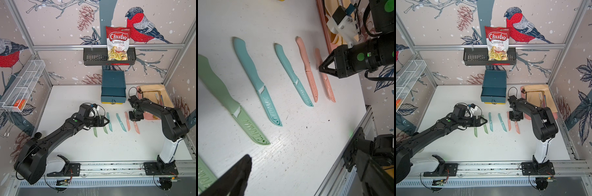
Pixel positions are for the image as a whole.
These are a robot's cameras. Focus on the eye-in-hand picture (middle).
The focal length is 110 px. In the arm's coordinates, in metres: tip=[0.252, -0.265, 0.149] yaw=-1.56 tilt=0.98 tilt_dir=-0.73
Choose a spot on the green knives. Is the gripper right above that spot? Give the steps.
Green knives: pixel (219, 95)
Going straight down, the gripper lands at: (248, 138)
Gap right in the image ≈ -0.048 m
Gap up in the image ≈ 0.065 m
Image right, in the arm's axes = (cos(yaw), sin(yaw)) = (cos(-1.56), sin(-1.56)) = (0.011, -1.000)
Image up, in the arm's axes = (-sin(yaw), cos(yaw)) = (1.000, 0.011)
Move = gap right * image right + gap up * image up = -0.048 * (0.011, -1.000) + 0.065 * (1.000, 0.011) = (0.064, 0.049) m
Goal = tip + move = (0.252, -0.265) + (0.064, 0.049) = (0.316, -0.216) m
Length of the move = sqrt(0.064^2 + 0.049^2) = 0.081 m
Lined up (within 0.02 m)? 0.081 >= 0.02, so no
